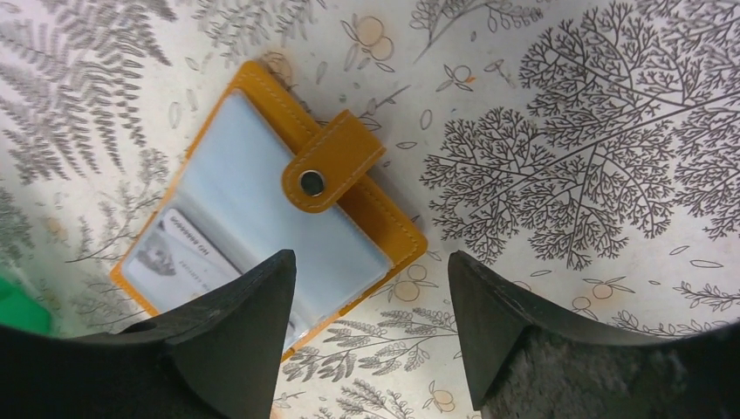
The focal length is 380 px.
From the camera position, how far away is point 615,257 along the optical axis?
137 mm

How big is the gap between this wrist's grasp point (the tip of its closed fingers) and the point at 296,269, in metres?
0.032

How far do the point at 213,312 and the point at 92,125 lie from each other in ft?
0.538

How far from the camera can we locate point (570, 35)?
118 millimetres

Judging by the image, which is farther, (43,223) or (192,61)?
(43,223)

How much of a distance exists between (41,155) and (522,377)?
26.3 cm

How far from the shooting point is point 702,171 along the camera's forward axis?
0.394 feet

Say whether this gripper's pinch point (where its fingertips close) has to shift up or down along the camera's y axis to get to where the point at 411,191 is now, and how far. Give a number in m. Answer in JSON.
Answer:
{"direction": "up", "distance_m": 0.027}

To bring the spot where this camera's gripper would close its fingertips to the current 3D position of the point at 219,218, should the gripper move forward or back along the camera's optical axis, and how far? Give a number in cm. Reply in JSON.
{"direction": "forward", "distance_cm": 2.4}

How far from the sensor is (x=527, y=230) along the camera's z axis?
0.143 meters

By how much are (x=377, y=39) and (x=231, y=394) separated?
0.395 ft

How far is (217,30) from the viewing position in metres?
0.153

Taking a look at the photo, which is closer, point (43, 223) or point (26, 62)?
point (26, 62)

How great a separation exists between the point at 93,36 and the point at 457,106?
0.554ft

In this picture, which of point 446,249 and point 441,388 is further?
point 441,388

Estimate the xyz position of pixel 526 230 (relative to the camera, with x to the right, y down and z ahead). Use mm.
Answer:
(58, 6, 143)

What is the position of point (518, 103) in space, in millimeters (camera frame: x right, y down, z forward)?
(50, -38, 129)

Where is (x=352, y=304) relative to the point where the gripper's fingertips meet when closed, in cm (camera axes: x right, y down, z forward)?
(-0.9, 2.4, 2.6)

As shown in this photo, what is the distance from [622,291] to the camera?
0.460 ft

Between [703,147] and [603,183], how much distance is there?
0.029 meters

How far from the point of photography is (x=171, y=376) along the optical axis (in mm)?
61

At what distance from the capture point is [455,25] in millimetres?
127

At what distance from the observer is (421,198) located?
0.497ft

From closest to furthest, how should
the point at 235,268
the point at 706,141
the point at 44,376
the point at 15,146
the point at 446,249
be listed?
1. the point at 44,376
2. the point at 706,141
3. the point at 446,249
4. the point at 235,268
5. the point at 15,146

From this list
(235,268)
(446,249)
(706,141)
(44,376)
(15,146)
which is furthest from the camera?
(15,146)

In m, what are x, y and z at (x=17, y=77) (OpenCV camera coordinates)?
(-0.185, -0.071, 0.194)

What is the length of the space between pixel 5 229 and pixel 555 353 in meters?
0.325
